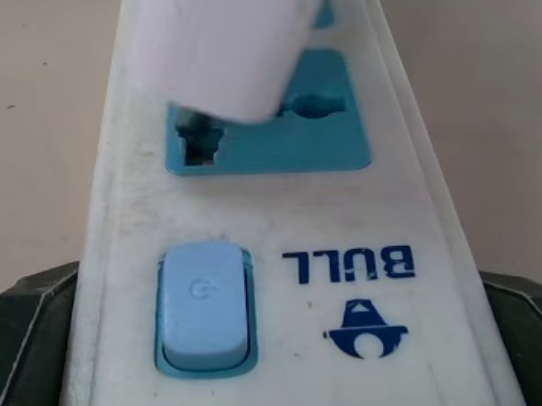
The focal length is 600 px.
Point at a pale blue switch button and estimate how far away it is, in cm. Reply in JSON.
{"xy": [202, 307], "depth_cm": 7.5}
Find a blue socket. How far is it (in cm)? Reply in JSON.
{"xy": [271, 132], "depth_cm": 9.7}
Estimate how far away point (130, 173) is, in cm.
9.4
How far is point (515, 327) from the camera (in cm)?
7.5
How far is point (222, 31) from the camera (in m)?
0.084
